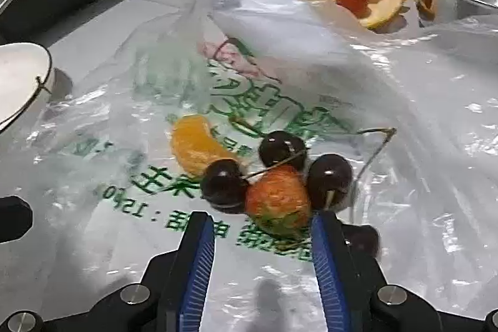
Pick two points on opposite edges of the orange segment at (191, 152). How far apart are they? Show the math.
Real span ~ 2.6 cm
Opposite edges: (179, 163), (212, 136)
Span in the image = sqrt((212 - 179)**2 + (163 - 136)**2) = 43 px
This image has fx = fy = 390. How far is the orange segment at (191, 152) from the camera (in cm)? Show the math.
Depth = focal length * real span / span in the image = 390 * 2.6 / 43 = 23.6 cm
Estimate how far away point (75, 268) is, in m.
0.18
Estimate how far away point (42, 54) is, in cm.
29.9
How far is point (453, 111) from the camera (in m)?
0.15
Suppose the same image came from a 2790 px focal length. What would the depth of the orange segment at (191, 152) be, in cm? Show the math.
Depth = focal length * real span / span in the image = 2790 * 2.6 / 43 = 168.7 cm
